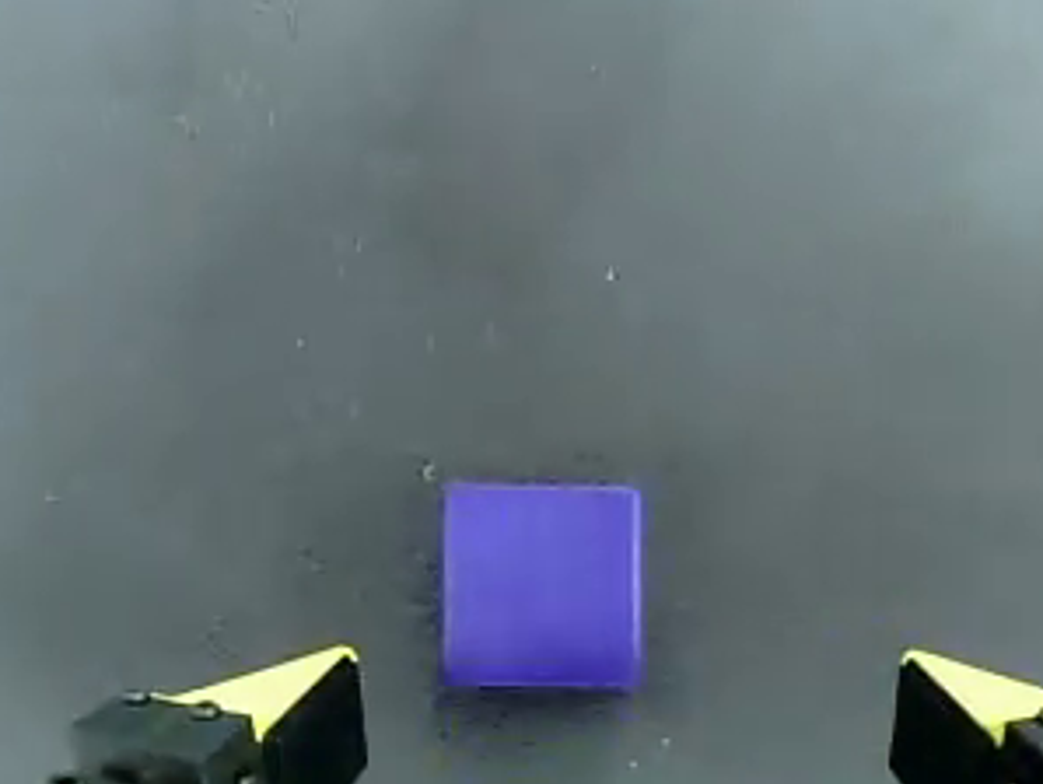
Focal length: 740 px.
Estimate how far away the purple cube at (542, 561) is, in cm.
11.2
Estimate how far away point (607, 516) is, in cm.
10.9
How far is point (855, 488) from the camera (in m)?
0.145
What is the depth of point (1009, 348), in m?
0.157
